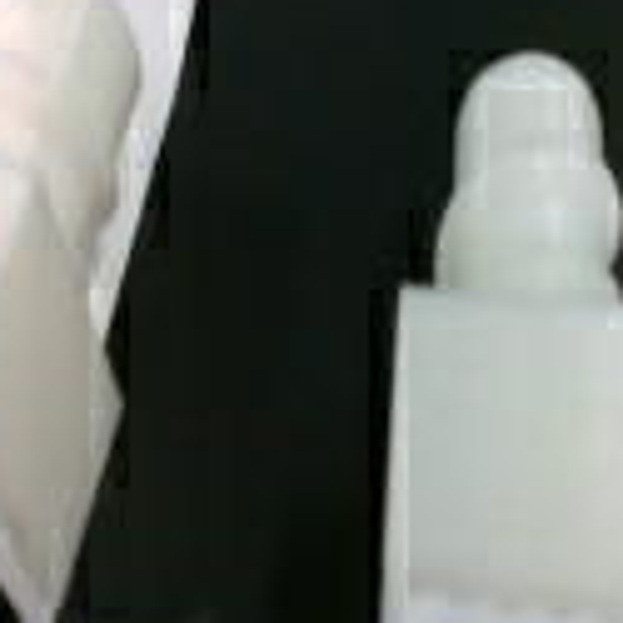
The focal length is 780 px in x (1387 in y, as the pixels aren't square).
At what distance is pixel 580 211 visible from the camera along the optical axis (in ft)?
0.288

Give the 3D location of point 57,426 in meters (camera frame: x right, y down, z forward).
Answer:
(-0.032, 0.008, 0.105)

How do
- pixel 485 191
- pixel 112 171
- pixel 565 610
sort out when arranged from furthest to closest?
pixel 112 171 > pixel 485 191 > pixel 565 610

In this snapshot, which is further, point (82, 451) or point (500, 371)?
point (82, 451)

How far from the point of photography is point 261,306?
0.403ft

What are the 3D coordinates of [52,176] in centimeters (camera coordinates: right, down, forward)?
(-3.3, -1.0, 10.8)

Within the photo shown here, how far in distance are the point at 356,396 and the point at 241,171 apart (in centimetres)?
3.1

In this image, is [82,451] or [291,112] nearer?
[82,451]

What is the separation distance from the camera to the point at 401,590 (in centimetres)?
7.2

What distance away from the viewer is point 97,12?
0.382ft

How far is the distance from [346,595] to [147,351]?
3.8cm

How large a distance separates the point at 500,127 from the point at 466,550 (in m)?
0.036

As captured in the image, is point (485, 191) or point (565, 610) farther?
point (485, 191)

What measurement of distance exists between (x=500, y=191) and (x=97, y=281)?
0.217 ft

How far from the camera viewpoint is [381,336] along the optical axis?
4.68 inches

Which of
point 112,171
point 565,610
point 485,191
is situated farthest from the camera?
point 112,171

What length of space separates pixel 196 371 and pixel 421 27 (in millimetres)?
52

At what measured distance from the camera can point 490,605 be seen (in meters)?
0.071

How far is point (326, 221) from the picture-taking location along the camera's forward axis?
0.127 metres

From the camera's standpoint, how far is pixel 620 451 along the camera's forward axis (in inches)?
2.89

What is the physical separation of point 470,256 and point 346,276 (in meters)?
0.035

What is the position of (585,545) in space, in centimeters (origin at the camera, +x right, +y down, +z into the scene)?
(2.5, 1.2, 7.1)

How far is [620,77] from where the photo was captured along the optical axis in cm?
12.9
